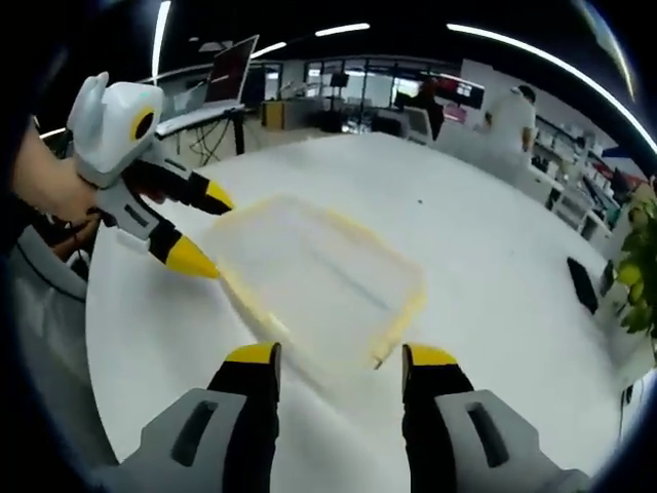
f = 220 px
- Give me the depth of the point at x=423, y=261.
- 10.5 inches
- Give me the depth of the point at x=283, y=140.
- 137.4 inches
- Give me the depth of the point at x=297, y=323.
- 7.4 inches
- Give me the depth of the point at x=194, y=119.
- 16.8 inches
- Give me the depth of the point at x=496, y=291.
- 9.2 inches
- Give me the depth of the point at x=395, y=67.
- 124.2 inches
